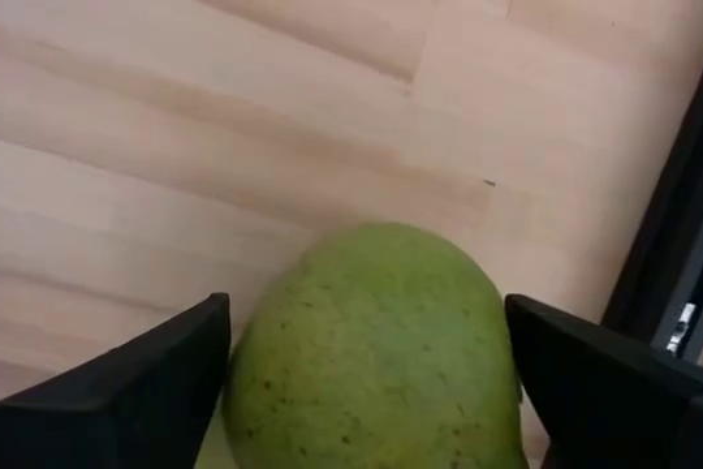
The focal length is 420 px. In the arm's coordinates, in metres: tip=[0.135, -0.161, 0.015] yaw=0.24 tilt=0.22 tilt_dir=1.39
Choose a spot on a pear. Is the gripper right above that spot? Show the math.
Pear: at (375, 345)
Where the gripper would land: (374, 308)
Gap right in the picture ~ -0.006 m
Gap up in the picture ~ 0.004 m
Picture right, in the arm's axes = (cos(yaw), sin(yaw)) = (cos(0.24), sin(0.24)) = (0.971, 0.238)
Picture up, in the arm's axes = (-sin(yaw), cos(yaw)) = (-0.238, 0.971)
Move = gap right * picture right + gap up * picture up = -0.006 * (0.971, 0.238) + 0.004 * (-0.238, 0.971) = (-0.007, 0.002) m
Goal = tip + move = (0.135, -0.161) + (-0.007, 0.002) = (0.128, -0.159) m
Length of the move = sqrt((-0.007)**2 + 0.002**2) = 0.007 m
Lined up (within 0.02 m)? 0.007 < 0.02, so yes
